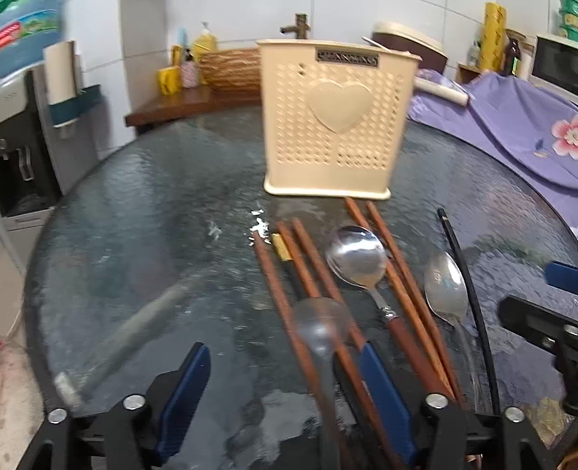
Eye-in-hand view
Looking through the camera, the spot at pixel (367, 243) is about 8.0 inches away.
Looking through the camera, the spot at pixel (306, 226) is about 10.0 inches away.
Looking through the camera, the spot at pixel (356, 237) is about 8.1 inches away.
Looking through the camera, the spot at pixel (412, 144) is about 18.3 inches away.
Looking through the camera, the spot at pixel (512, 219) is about 11.6 inches away.
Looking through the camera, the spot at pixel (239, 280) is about 8.0 inches away.
